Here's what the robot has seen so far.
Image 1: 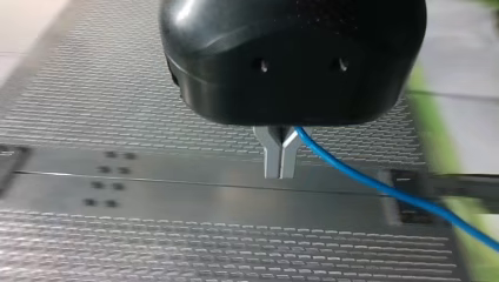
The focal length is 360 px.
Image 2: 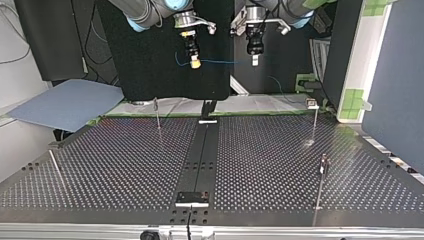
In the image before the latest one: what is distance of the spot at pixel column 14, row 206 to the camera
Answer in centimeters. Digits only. 50.1
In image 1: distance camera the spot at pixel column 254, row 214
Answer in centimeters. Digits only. 52.0
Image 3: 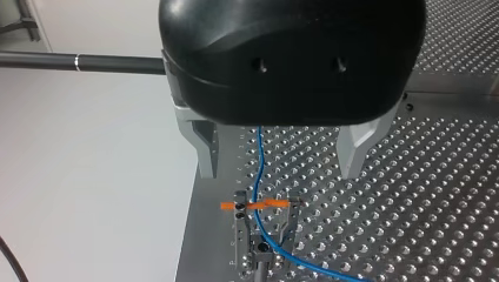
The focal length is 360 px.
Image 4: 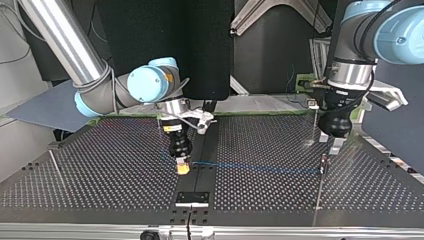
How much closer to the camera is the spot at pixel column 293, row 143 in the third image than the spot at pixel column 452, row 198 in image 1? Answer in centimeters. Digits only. 11.1
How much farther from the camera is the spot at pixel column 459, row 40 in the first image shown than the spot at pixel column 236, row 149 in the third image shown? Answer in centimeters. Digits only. 44.4
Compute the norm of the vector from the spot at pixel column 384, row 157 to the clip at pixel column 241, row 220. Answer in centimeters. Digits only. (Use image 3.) 31.1
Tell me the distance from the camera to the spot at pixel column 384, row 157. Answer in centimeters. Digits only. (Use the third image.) 43.9
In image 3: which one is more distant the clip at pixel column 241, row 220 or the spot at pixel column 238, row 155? spot at pixel column 238, row 155
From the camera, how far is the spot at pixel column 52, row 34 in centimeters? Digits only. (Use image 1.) 78.5
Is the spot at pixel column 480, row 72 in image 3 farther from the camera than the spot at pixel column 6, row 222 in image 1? Yes
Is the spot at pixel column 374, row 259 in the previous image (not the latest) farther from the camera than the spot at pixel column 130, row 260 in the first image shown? No
